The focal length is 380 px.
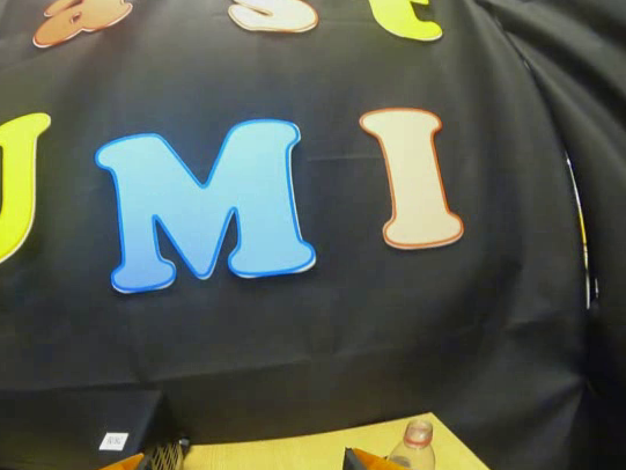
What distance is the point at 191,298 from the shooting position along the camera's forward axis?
54.5 centimetres

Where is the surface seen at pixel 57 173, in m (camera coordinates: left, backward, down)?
(0.408, -0.501, -0.139)

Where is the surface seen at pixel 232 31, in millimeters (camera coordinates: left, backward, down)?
(118, -572, -429)

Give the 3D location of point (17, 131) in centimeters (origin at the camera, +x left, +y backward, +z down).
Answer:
(49.6, -48.3, -24.7)

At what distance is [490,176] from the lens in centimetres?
63.9

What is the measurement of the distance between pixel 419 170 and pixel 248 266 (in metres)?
0.34

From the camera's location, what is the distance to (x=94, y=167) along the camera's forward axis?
515 mm

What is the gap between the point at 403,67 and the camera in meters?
0.63

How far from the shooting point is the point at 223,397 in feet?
1.82

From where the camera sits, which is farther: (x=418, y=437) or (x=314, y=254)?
(x=314, y=254)

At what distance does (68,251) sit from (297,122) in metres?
0.44

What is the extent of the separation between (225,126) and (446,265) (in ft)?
1.47

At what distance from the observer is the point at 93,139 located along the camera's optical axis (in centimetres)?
51.5

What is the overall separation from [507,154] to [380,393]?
0.57 m

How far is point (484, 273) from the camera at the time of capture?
2.086ft

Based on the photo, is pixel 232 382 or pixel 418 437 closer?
pixel 418 437

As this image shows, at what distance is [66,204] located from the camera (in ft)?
1.65

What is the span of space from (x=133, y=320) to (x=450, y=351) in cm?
57.0

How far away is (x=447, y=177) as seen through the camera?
626 millimetres

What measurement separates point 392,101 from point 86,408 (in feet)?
2.43

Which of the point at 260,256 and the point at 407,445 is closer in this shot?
the point at 407,445
